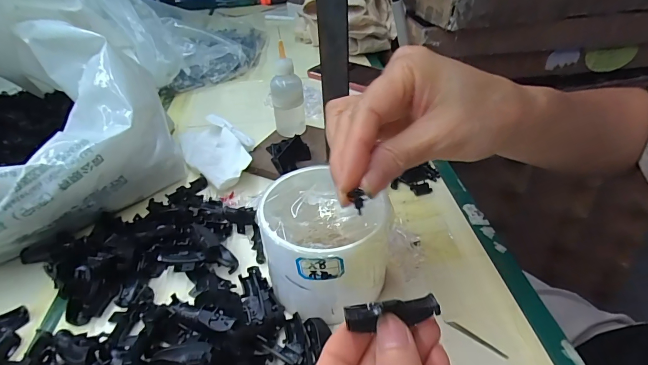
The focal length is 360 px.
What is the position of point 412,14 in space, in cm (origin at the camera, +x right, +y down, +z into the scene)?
(16.0, -30.3, 65.3)

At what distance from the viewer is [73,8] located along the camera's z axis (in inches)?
13.62

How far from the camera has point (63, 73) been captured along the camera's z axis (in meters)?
0.336

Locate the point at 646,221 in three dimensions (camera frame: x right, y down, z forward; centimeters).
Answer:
(71.6, 8.6, 80.9)

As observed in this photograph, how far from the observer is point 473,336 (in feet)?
0.772

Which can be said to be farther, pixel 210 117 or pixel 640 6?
pixel 640 6

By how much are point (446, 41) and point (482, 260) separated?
1.359 feet

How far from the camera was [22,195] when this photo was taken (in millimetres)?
250

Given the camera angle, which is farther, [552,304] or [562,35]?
[562,35]

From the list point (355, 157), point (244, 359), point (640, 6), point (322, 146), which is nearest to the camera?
point (355, 157)

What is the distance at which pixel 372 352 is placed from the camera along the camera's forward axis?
0.167m

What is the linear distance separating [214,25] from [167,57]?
25.4 centimetres

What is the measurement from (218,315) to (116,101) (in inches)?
7.65

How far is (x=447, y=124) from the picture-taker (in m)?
0.188

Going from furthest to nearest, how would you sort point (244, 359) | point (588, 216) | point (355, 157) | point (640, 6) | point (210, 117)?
point (588, 216) → point (640, 6) → point (210, 117) → point (244, 359) → point (355, 157)

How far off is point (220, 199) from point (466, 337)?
0.780 ft

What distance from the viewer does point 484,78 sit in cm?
19.0

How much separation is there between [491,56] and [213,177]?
49.9 centimetres

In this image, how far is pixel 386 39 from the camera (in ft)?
2.144

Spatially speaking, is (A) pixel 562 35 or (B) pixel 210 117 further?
(A) pixel 562 35

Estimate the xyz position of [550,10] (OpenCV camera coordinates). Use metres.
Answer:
(0.358, -0.273, 0.575)

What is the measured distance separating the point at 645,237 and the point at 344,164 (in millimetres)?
981

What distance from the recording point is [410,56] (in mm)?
187
